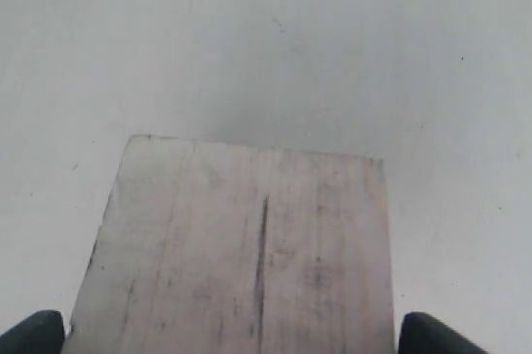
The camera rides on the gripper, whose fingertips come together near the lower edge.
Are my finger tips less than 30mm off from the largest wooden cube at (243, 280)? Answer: yes
